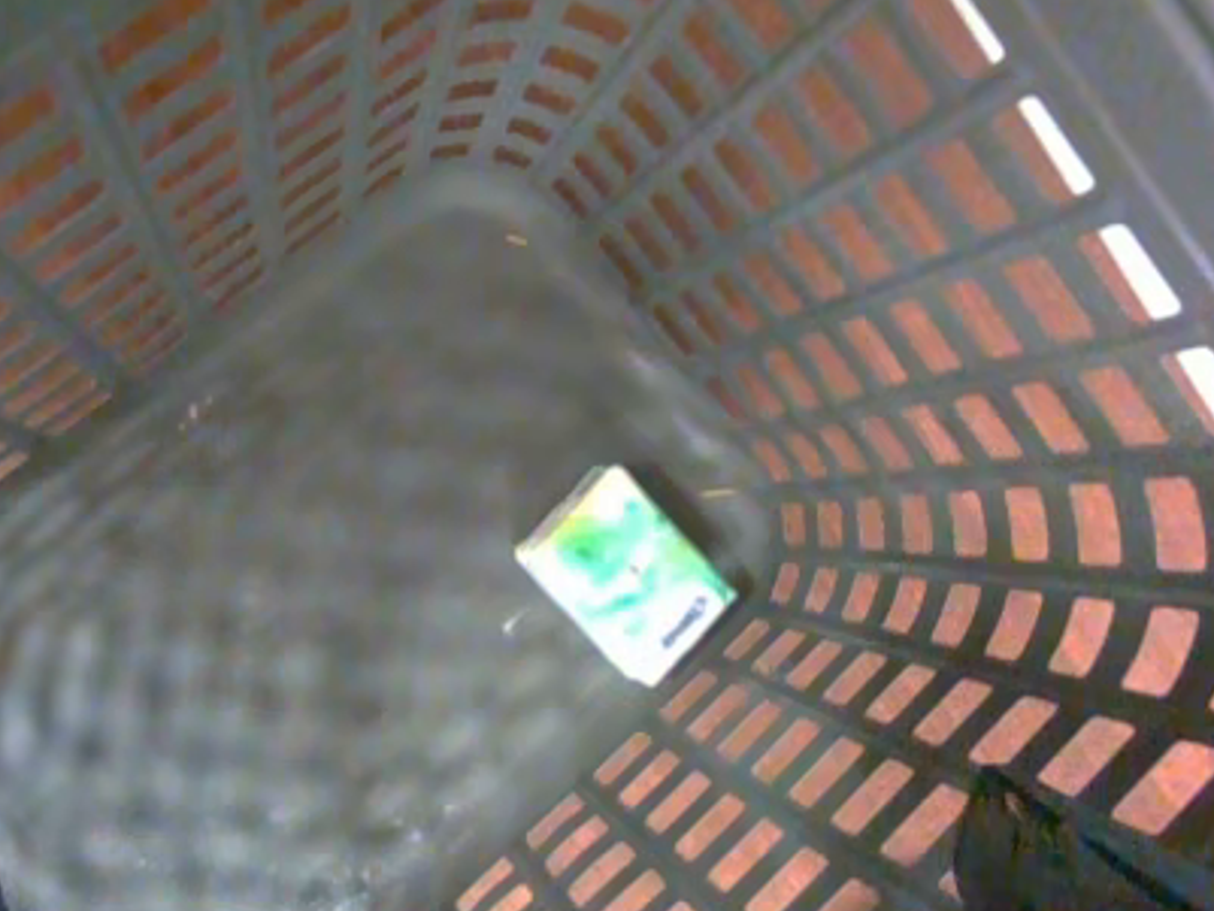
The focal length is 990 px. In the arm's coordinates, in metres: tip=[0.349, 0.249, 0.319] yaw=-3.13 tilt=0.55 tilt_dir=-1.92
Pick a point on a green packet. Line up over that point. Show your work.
Green packet: at (610, 555)
Going straight down, the gripper lands at: (321, 606)
Offset right in the image ≈ 0.107 m
Offset up in the image ≈ 0.021 m
Image right, in the arm's axes = (cos(yaw), sin(yaw)) = (cos(-3.13), sin(-3.13)) = (-1.000, -0.012)
Image up, in the arm's axes = (-sin(yaw), cos(yaw)) = (0.012, -1.000)
Move = offset right * image right + offset up * image up = 0.107 * (-1.000, -0.012) + 0.021 * (0.012, -1.000) = (-0.107, -0.022) m
Goal = tip + move = (0.349, 0.249) + (-0.107, -0.022) = (0.242, 0.227) m
Distance to move = sqrt((-0.107)^2 + (-0.022)^2) = 0.109 m
Lined up to begin with (within 0.02 m)? 0.109 >= 0.02, so no
